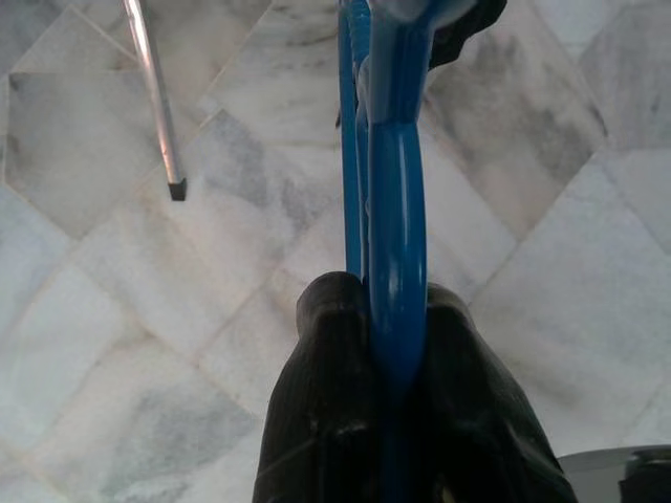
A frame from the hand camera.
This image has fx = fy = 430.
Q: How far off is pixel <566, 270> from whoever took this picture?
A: 75.1 cm.
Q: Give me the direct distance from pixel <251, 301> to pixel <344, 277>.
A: 64.3 cm.
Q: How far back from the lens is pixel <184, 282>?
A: 70.3 cm.
